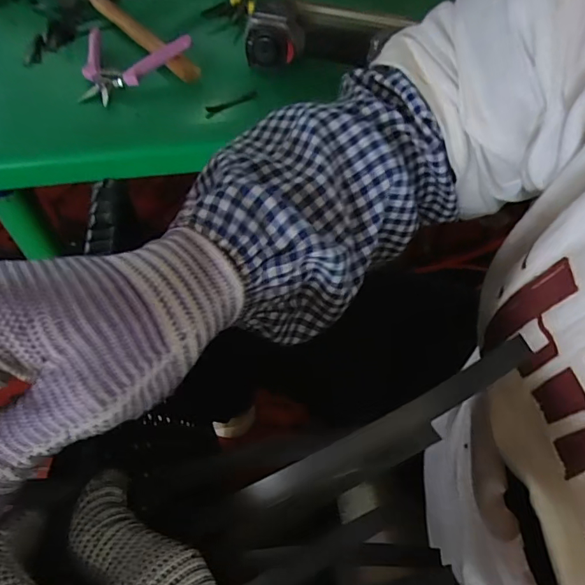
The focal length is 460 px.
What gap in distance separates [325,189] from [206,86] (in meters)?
0.425

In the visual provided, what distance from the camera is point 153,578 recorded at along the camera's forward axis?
0.144 meters

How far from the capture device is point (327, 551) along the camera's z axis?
18.7 cm

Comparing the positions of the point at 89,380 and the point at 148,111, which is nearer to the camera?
the point at 89,380

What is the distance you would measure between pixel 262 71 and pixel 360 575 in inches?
21.68

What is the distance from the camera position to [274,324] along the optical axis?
0.237 metres

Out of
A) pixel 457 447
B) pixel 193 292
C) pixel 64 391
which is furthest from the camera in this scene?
pixel 457 447

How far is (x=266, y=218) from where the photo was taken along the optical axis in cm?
20.8

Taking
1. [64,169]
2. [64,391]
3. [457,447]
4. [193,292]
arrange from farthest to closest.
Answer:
[64,169], [457,447], [193,292], [64,391]

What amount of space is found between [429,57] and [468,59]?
0.028 meters

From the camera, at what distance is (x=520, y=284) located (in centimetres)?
23.7

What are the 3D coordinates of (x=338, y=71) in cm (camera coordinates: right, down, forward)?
(5.8, -27.7, 58.1)

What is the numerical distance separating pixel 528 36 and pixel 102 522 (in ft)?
0.893

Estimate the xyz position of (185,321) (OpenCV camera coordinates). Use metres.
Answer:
(-0.041, 0.011, 0.178)

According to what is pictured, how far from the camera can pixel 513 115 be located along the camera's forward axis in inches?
9.39

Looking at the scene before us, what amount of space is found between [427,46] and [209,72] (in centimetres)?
39.1

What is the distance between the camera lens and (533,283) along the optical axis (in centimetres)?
22.8

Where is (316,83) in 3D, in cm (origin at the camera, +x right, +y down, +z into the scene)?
(3.0, -26.2, 58.0)

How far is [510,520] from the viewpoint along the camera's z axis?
0.267 metres

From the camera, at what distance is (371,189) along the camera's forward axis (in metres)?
0.241

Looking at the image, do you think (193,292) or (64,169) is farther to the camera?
(64,169)

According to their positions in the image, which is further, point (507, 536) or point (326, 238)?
point (507, 536)

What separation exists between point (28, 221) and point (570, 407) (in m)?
0.663
